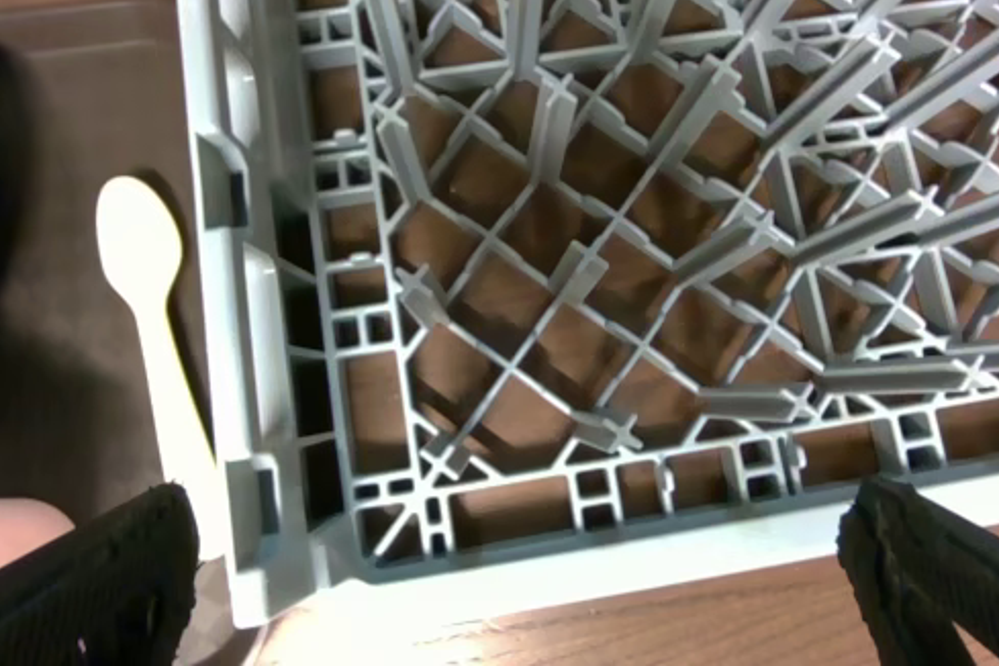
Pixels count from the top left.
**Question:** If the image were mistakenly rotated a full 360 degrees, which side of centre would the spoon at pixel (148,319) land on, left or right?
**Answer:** left

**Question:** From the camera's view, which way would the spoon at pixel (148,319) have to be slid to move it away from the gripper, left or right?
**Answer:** left

